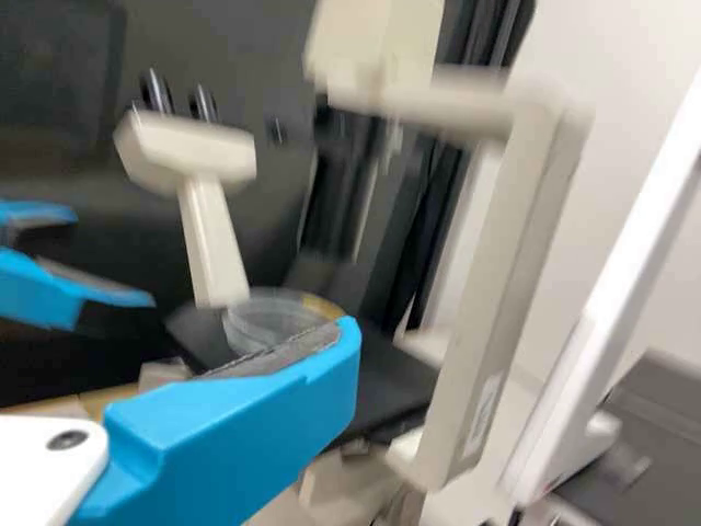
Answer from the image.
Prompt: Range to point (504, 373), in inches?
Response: 11.3 in

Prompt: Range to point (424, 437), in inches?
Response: 11.2 in

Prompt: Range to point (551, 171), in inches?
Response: 9.8 in

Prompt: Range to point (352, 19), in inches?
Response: 12.9 in

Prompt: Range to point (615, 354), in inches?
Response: 11.6 in

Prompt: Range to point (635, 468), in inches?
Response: 13.5 in

